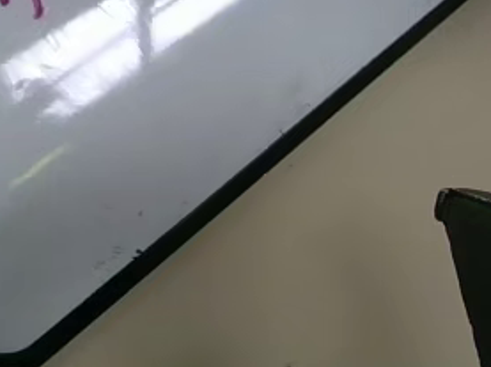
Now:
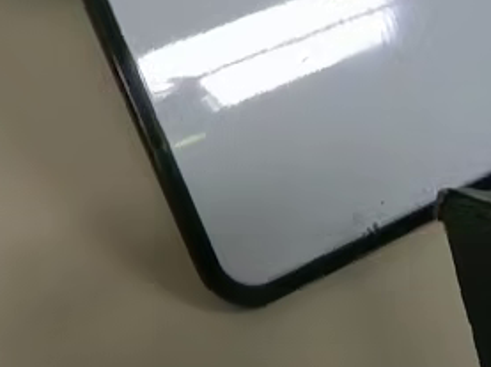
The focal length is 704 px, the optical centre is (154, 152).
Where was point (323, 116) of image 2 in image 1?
[56, 150]
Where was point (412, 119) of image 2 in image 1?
[155, 130]
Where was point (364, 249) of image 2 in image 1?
[130, 279]
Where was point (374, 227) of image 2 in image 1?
[137, 254]
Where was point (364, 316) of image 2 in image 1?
[139, 353]
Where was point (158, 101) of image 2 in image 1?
out of view
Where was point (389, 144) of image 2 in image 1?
[135, 162]
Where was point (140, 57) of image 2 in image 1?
out of view
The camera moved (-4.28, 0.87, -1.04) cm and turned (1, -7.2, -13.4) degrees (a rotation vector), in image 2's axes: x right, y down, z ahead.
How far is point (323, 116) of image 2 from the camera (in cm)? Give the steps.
Match in image 1: (56, 150)
Lens distortion: small
Without the rotation = (56, 150) rotated by (-1, 7.2, 13.4) degrees = (146, 150)
Disparity in x = 146 - 323 = -177 px
Pixels from centre = 146 - 154 = -8 px
Depth = (focal length × move right - pixels from centre × move ahead) / disparity = (704 × (-4.28) - (-8) × (-1.04)) / (-177) = (-3013.12 - 8.32) / (-177) = -3021.44 / (-177) = 17.1 cm
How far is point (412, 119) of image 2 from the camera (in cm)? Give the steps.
Match in image 1: (155, 130)
Lens distortion: small
Without the rotation = (155, 130) rotated by (-1, 7.2, 13.4) degrees = (247, 153)
Disparity in x = 247 - 412 = -165 px
Pixels from centre = 247 - 154 = 93 px
Depth = (focal length × move right - pixels from centre × move ahead) / disparity = (704 × (-4.28) - 93 × (-1.04)) / (-165) = (-3013.12 - (-96.72)) / (-165) = -2916.4 / (-165) = 17.7 cm
